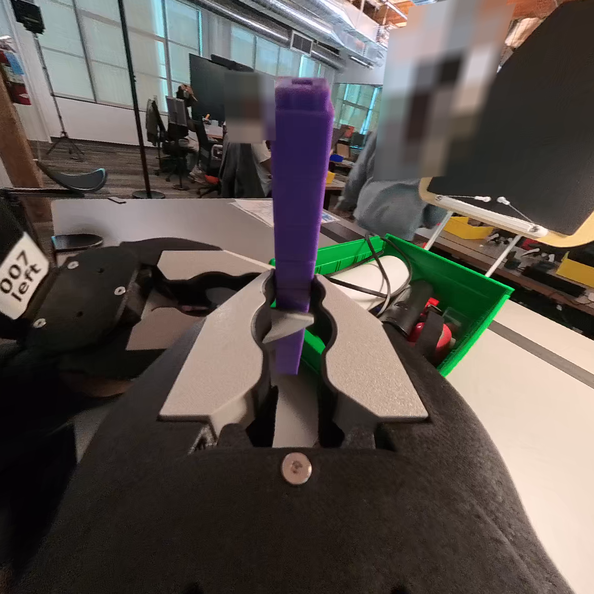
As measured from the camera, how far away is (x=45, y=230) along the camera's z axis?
205.3cm

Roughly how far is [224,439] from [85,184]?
2.125ft

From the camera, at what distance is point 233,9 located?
443.9 cm

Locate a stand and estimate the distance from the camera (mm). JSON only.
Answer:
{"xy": [530, 128], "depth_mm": 472}

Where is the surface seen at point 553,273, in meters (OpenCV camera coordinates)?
(1.553, -0.145, 1.510)

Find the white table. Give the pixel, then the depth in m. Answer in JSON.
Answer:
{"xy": [514, 418], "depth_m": 0.297}

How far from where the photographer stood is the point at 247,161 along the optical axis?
2056 millimetres

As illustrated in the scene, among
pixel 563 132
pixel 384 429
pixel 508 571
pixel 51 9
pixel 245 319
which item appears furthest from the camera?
pixel 51 9

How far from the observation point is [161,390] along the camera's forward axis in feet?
0.228

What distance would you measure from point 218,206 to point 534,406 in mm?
802

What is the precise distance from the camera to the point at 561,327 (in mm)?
504

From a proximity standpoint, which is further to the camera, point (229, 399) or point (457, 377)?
point (457, 377)

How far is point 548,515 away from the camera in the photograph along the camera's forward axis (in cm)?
21.6

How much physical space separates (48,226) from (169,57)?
4656mm

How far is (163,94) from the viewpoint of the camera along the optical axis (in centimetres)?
485.4

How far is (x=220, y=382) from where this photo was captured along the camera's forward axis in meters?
0.072

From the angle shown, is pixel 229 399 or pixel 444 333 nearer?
pixel 229 399

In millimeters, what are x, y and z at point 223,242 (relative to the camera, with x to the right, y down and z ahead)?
(-163, -121, 551)

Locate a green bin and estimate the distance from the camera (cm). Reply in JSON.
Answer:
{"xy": [466, 289], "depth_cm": 39.5}
